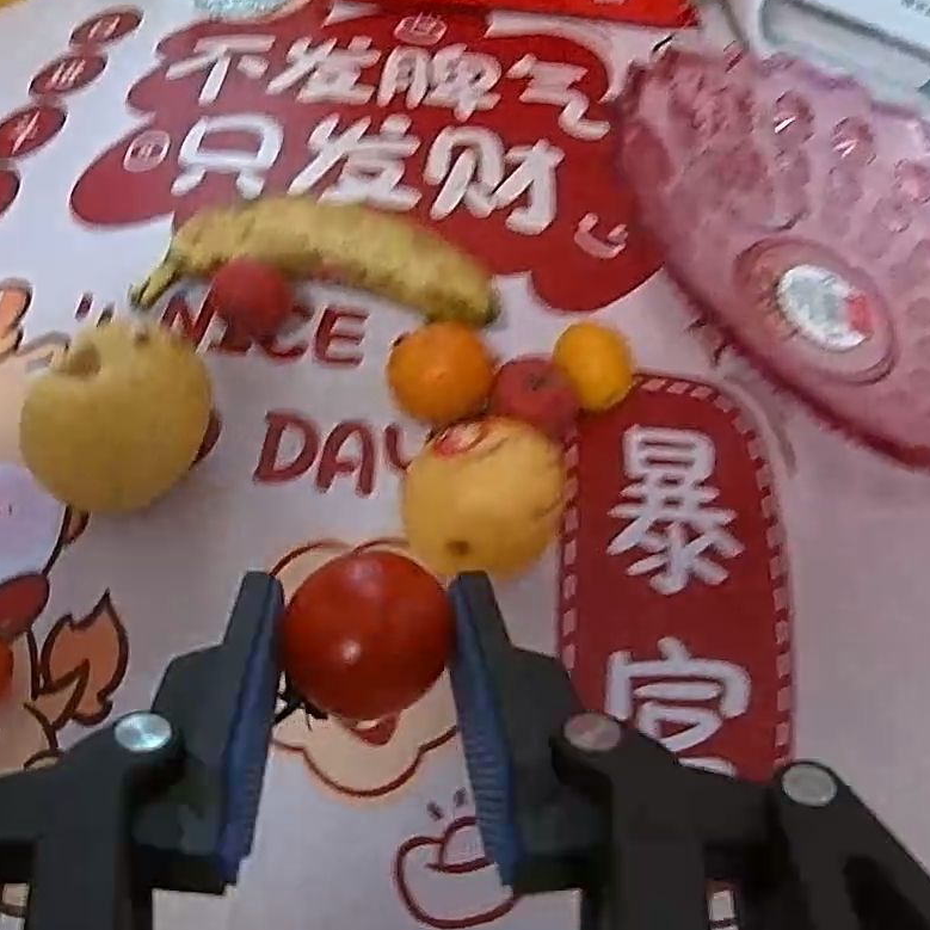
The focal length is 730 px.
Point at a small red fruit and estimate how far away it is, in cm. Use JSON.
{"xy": [251, 296], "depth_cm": 29.3}
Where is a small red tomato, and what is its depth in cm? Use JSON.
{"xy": [370, 624], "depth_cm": 10.4}
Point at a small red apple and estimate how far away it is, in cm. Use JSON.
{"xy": [529, 387], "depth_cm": 26.4}
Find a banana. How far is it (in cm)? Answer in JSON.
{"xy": [396, 258], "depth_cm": 29.8}
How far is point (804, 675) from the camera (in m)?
0.23
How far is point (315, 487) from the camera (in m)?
0.27
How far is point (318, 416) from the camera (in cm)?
29.1
